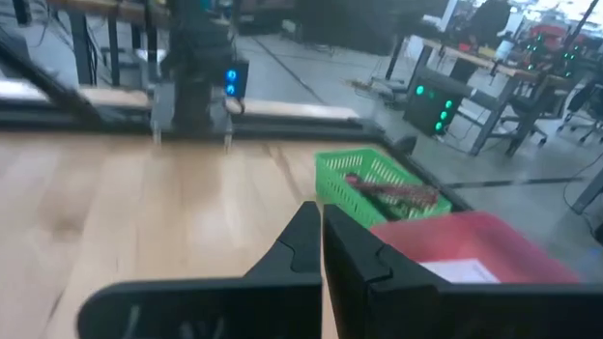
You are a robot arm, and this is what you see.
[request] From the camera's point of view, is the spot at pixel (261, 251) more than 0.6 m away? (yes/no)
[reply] No
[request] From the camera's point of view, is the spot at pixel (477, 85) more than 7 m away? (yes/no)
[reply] No
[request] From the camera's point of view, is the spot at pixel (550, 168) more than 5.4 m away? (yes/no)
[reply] No
